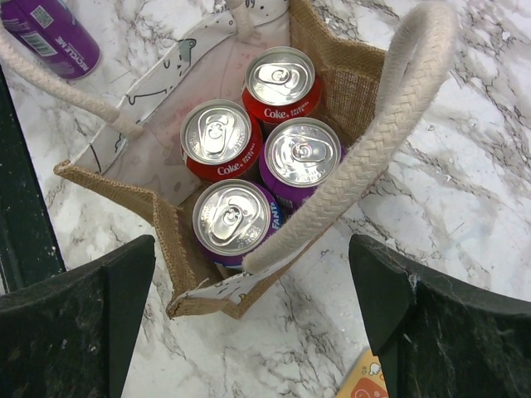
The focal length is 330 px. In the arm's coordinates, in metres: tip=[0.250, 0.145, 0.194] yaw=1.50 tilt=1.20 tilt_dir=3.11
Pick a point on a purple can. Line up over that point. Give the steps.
Purple can: at (51, 37)
Spot straight below the gripper: (274, 275)
Offset right in the picture ≈ -0.243 m
Offset up in the picture ≈ 0.259 m
Picture right, in the arm's axes = (cos(yaw), sin(yaw)) = (cos(1.50), sin(1.50)) = (0.071, 0.997)
Picture up, in the arm's axes = (-sin(yaw), cos(yaw)) = (-0.997, 0.071)
Move = offset right * picture right + offset up * picture up = -0.243 * (0.071, 0.997) + 0.259 * (-0.997, 0.071) = (-0.275, -0.224) m
Target = tip + move = (0.250, 0.145) + (-0.275, -0.224) = (-0.025, -0.079) m
Length of the move = sqrt((-0.275)^2 + (-0.224)^2) = 0.355 m
Already lined up (within 0.02 m)? 0.355 >= 0.02, so no
